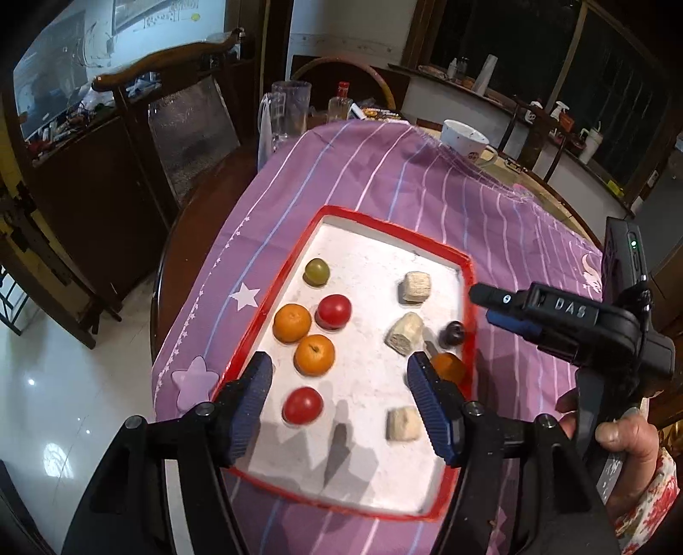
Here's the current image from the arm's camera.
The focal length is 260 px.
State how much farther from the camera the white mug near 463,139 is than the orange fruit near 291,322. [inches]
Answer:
~7.2 inches.
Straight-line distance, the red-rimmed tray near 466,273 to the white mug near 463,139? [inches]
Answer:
~11.7 inches.
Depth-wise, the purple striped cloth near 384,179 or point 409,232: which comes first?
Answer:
Point 409,232.
